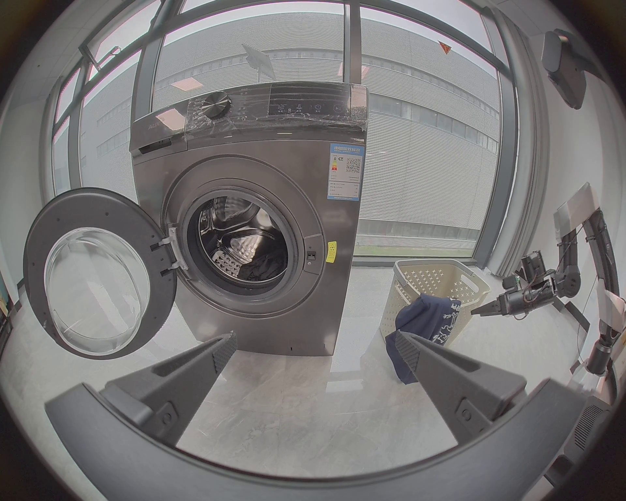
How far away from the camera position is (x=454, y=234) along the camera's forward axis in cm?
123.9

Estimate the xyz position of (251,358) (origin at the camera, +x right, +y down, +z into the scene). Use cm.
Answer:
(-24.4, 43.4, 58.2)

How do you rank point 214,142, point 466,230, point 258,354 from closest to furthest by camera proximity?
1. point 214,142
2. point 258,354
3. point 466,230

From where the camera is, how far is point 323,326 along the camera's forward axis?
0.51 metres

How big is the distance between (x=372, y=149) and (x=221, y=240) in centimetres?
103.4

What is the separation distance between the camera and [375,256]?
1.28m

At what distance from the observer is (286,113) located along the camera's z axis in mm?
255

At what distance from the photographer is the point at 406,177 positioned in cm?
103.5

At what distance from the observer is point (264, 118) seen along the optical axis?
0.26 metres

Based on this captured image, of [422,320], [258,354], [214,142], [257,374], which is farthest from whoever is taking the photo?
[258,354]

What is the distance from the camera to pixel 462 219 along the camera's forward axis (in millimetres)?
1166

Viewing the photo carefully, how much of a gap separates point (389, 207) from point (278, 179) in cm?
103.0

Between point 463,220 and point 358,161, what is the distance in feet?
4.94

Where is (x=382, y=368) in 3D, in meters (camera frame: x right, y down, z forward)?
(0.273, 0.470, 0.555)

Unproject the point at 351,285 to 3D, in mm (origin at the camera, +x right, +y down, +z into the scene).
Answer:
(245, 226, 1046)

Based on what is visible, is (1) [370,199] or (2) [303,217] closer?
(2) [303,217]

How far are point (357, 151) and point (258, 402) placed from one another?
76.4 centimetres

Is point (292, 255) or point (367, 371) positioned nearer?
point (292, 255)

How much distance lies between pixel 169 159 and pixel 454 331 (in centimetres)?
106.9

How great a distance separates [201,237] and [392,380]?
0.84 m

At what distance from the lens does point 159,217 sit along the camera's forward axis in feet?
1.18

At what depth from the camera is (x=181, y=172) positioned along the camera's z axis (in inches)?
12.07
